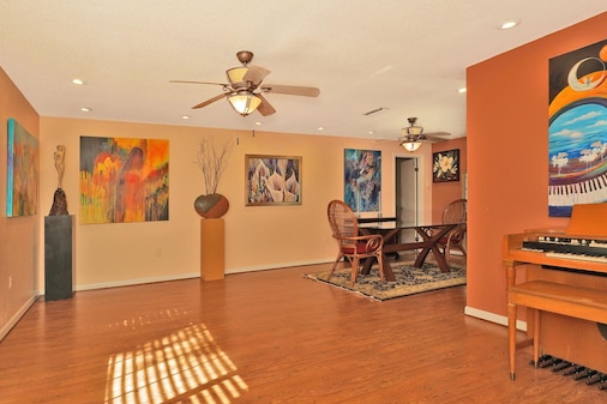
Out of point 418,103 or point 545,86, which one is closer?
point 545,86

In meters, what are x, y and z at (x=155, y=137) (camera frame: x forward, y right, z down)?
(5.26, -2.20, -0.95)

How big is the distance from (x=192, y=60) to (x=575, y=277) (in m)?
3.29

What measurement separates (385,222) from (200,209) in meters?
3.23

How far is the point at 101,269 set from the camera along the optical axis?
4.91 m

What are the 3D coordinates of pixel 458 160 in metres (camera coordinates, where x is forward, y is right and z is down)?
(7.44, 3.02, -0.82)

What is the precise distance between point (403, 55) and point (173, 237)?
4.01 m

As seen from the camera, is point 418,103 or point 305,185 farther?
point 305,185

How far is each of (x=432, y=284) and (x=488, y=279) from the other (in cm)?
145

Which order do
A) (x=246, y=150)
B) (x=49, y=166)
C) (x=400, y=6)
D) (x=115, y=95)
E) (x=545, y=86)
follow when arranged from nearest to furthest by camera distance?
(x=400, y=6)
(x=545, y=86)
(x=115, y=95)
(x=49, y=166)
(x=246, y=150)

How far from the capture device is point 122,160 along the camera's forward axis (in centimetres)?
501

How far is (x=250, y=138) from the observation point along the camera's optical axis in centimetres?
607

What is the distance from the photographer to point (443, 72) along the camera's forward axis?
3678 mm

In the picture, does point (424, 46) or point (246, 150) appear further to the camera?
point (246, 150)

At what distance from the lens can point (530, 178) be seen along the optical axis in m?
3.09

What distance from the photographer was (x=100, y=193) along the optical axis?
488cm

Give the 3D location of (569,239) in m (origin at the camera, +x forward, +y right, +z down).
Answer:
(2.35, 1.61, 0.23)

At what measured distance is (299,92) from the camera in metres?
2.97

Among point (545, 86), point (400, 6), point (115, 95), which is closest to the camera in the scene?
point (400, 6)

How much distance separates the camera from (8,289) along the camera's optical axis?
315 centimetres

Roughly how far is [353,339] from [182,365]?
1.35 metres

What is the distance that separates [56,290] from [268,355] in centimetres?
312

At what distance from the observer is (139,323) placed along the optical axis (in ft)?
11.2
